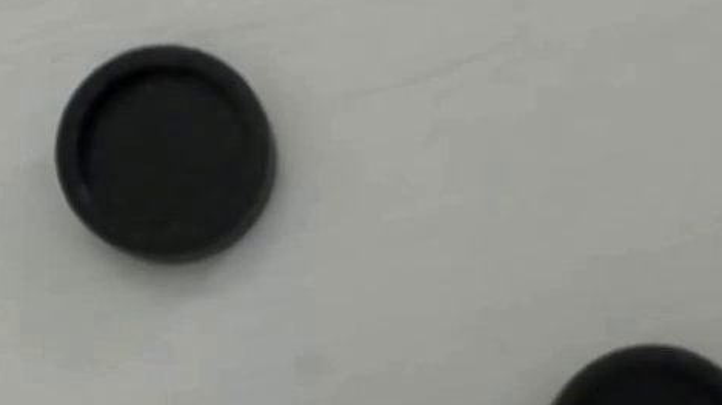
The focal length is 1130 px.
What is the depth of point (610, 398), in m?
0.16
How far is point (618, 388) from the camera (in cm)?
15.7
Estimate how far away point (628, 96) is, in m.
0.17
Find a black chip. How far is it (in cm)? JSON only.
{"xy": [165, 156], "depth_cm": 16.3}
